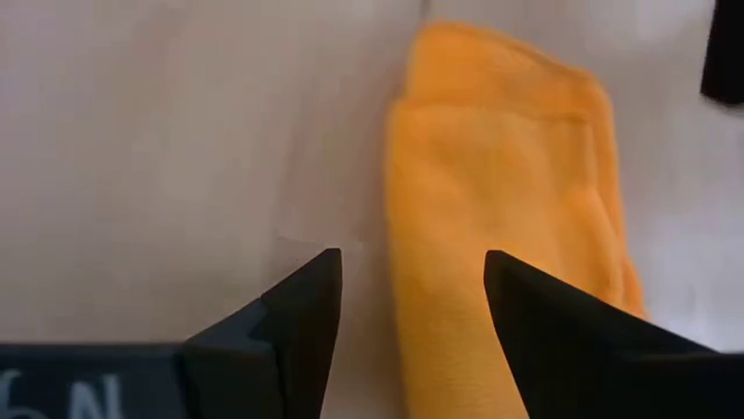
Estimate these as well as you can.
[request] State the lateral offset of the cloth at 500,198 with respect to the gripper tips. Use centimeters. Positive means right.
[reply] +4.1
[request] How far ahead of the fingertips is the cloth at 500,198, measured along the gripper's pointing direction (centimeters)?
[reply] 5.0
